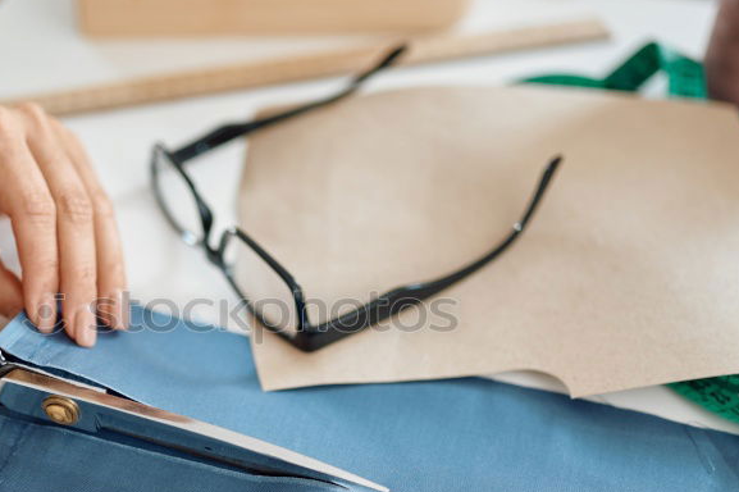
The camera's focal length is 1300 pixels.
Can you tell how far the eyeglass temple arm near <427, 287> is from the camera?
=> Depth: 49.1 cm.
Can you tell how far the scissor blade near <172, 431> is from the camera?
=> Depth: 43.5 cm.
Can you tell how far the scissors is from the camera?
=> Depth: 43.9 cm.
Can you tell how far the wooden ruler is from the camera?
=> Depth: 62.1 cm.
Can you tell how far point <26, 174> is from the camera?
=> Depth: 48.0 cm.
